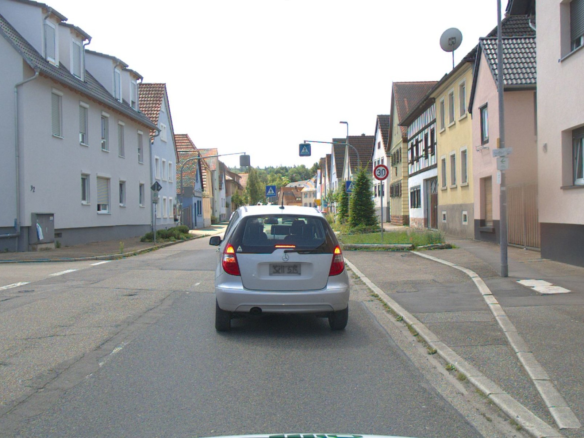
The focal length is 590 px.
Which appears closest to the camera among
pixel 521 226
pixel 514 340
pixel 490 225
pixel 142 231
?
pixel 514 340

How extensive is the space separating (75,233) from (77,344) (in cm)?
2057

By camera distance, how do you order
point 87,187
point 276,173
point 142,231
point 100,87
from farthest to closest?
point 276,173 → point 142,231 → point 100,87 → point 87,187

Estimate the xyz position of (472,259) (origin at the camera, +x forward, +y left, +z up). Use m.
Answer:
(15.72, -4.78, -1.02)

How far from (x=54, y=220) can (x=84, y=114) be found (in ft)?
19.9

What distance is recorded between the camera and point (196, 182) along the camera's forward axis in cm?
5431

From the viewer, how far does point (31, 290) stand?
1184 centimetres

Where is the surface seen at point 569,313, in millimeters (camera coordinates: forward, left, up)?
(7958, -3727, -1207)

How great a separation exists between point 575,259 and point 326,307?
8.30 meters

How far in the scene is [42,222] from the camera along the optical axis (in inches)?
879

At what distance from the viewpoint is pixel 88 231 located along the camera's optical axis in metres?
27.3

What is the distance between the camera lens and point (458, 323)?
25.8 ft

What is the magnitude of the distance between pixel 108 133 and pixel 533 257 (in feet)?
72.0

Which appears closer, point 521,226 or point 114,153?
point 521,226

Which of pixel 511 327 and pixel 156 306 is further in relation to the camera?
pixel 156 306

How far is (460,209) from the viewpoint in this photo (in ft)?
89.5

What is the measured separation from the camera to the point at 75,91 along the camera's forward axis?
984 inches

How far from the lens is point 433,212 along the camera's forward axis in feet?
113

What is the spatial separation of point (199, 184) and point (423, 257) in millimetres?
40333

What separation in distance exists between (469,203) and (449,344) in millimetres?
19862

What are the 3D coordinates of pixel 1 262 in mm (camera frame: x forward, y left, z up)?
(18236, 9034, -1291)

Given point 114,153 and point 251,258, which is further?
point 114,153

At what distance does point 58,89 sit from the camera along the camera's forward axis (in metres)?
24.2
